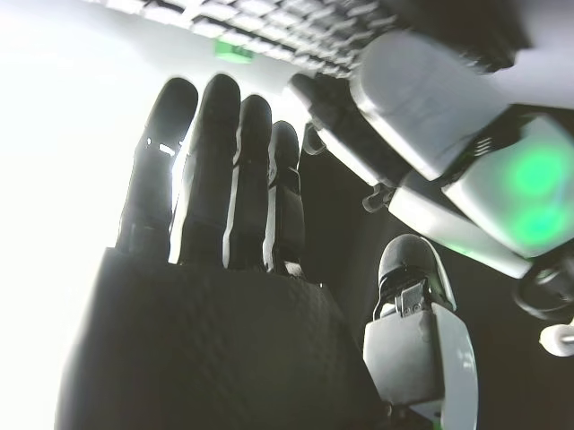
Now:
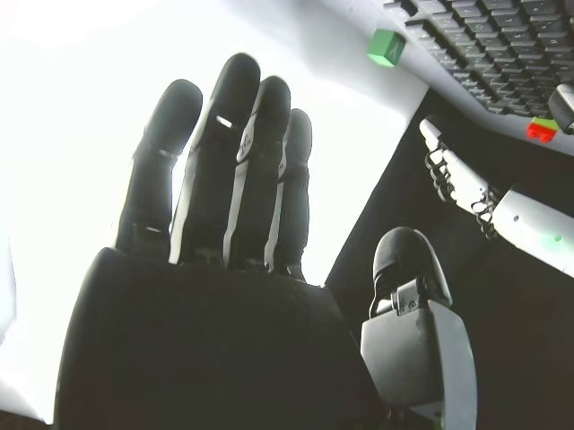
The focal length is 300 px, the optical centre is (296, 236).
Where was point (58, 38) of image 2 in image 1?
out of view
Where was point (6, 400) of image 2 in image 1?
out of view
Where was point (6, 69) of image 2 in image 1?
out of view
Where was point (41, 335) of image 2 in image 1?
out of view
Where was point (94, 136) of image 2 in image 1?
out of view
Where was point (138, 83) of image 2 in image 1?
out of view
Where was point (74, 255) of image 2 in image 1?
out of view
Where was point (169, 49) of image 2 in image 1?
[1, 142]
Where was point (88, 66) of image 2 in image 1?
out of view
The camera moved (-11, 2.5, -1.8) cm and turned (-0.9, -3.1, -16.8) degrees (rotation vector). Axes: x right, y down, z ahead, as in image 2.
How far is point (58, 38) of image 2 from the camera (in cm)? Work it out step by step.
In image 1: out of view, so can't triangulate
Depth by eye ~ 28.9 cm
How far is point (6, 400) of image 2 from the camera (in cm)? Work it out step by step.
In image 1: out of view, so can't triangulate
Depth by eye ~ 42.1 cm
